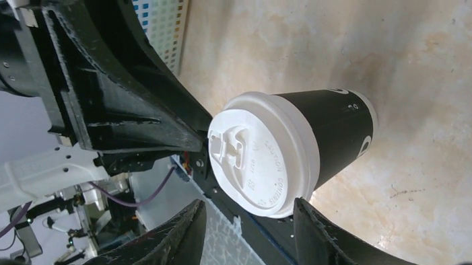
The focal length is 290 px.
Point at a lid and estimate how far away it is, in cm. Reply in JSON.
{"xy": [246, 156], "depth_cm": 19.4}
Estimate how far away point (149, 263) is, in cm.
7.0
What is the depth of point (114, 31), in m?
0.205
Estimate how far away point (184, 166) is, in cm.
58.0
